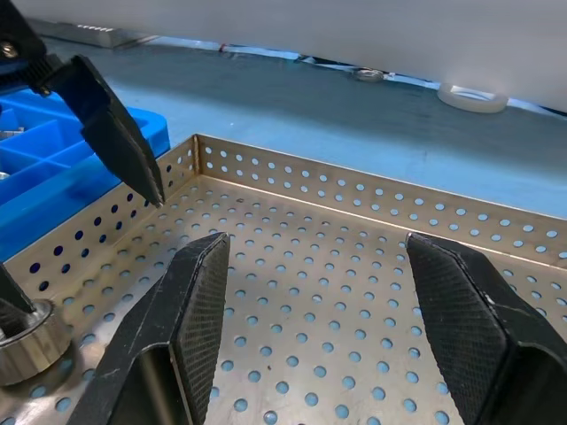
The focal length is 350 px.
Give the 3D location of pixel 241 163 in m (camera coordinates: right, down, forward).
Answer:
(-0.034, -0.043, 0.294)

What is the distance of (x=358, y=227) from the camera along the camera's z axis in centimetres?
27.0

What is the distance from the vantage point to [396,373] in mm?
176

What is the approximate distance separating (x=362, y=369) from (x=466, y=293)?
121mm

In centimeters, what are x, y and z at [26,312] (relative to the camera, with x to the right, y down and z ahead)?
(-11.4, 4.4, 15.4)

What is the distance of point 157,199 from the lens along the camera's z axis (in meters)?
0.194

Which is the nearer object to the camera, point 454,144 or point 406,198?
point 406,198

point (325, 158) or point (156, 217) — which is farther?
point (325, 158)

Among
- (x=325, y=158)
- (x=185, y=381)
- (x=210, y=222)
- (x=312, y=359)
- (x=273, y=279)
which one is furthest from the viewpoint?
(x=325, y=158)

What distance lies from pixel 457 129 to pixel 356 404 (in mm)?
383

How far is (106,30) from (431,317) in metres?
0.746

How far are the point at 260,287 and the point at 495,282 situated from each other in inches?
6.15

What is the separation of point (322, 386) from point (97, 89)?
0.184 meters

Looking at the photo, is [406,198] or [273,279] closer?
[273,279]

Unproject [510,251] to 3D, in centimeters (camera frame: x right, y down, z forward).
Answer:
(16.8, 2.8, 25.6)

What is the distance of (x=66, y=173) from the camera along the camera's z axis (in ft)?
0.664

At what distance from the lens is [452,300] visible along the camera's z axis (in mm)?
78

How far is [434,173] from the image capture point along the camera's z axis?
345mm

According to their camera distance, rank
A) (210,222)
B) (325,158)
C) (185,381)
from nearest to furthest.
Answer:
1. (185,381)
2. (210,222)
3. (325,158)

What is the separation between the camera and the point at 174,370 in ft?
0.203

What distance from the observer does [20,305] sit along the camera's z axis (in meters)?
0.151

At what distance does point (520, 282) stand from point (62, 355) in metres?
0.278

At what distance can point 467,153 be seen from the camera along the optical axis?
38.4 cm
